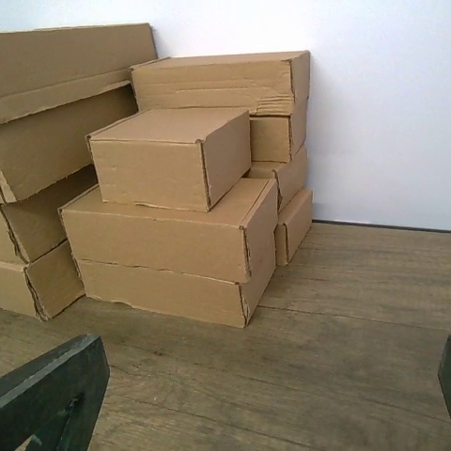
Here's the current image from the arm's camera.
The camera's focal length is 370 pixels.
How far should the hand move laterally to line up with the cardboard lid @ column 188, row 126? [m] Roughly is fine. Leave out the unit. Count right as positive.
-0.07

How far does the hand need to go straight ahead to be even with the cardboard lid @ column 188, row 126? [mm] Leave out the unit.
254

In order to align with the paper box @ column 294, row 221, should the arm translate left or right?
right

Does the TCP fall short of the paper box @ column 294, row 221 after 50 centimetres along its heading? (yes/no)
no

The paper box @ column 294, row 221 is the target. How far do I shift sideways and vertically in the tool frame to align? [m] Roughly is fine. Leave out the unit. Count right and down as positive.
(0.03, 0.10)

